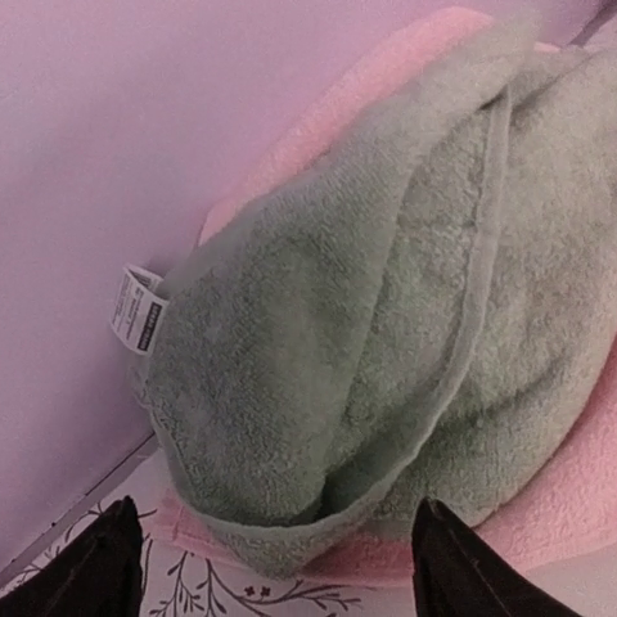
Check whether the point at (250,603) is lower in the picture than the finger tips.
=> yes
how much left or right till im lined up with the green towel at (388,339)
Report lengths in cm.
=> 3.5 right
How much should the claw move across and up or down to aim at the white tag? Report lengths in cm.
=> 5.2 left; 1.6 up
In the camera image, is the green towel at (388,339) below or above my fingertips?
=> above
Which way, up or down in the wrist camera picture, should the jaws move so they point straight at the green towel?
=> up
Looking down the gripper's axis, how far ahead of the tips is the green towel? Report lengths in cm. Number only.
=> 5.3
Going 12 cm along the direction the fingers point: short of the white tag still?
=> no
